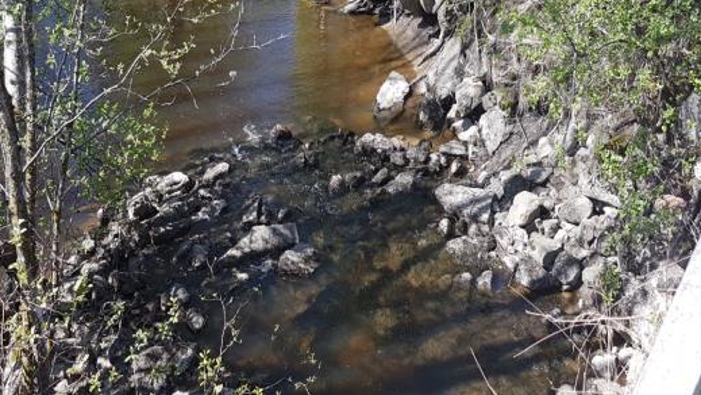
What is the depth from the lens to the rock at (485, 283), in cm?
794.9
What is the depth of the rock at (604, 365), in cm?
664.6
